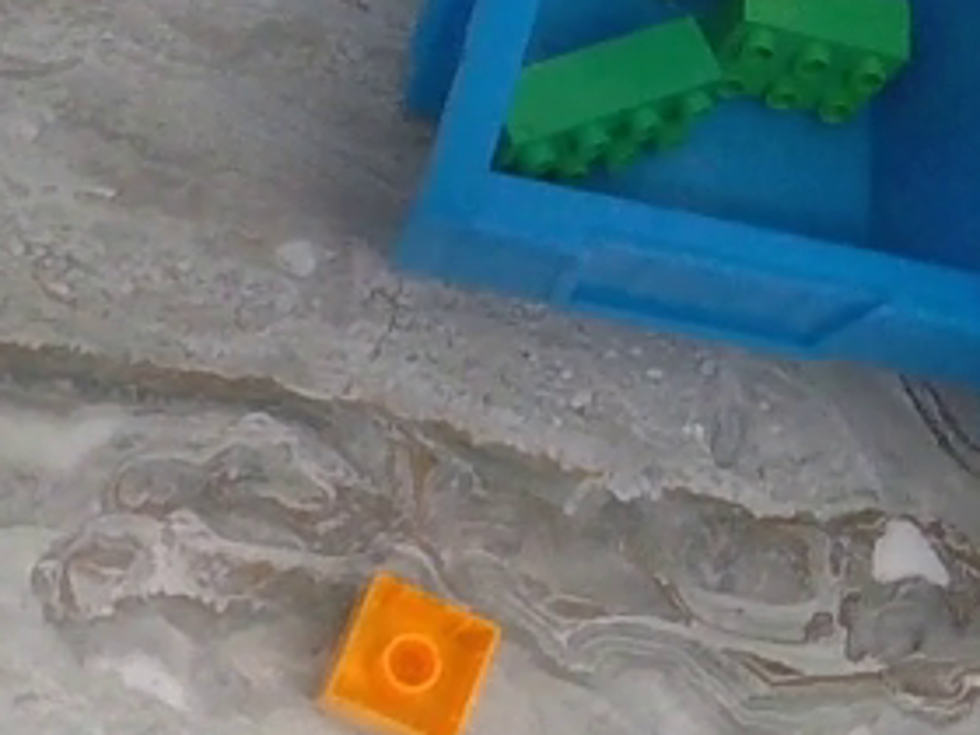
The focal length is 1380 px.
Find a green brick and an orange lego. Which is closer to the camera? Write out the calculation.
Green brick: pixel (806, 43), depth ≈ 36.5 cm
Orange lego: pixel (411, 666), depth ≈ 31.4 cm
Compare the depths: 31.4 < 36.5
Closer: orange lego
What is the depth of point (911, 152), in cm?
37.1
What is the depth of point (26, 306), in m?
0.342
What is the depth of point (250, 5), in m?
0.377
